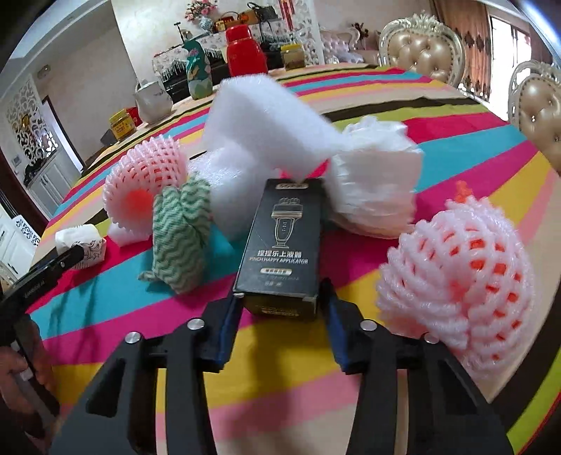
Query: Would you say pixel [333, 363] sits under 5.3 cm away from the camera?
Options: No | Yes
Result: No
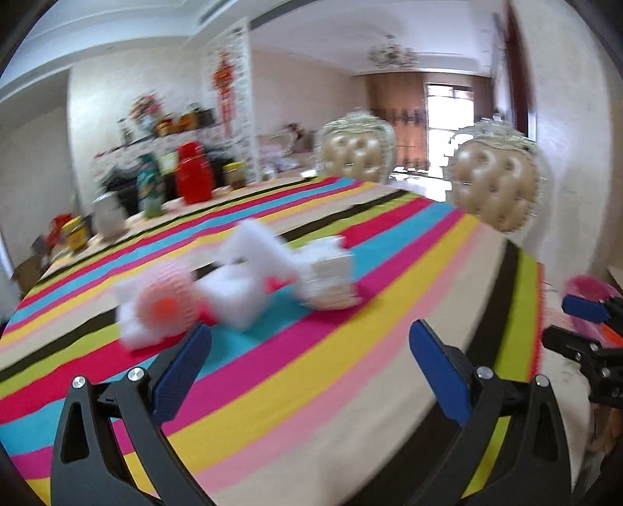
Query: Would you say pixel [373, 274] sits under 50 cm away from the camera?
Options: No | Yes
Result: Yes
